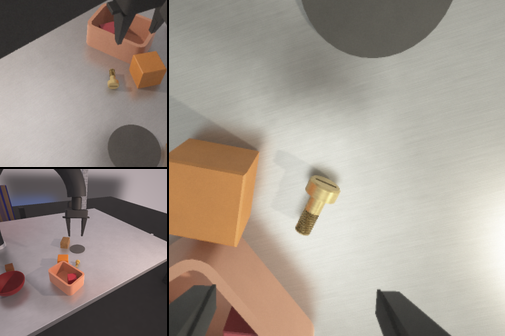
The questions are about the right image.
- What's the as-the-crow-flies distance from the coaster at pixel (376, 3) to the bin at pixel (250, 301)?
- 7.9in
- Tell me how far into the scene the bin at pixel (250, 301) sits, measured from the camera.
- 9.5in
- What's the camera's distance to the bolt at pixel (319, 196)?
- 9.8in
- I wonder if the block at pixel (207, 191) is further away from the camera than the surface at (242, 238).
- nope
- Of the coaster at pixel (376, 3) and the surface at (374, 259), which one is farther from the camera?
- the surface at (374, 259)
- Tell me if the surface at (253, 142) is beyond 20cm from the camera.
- yep
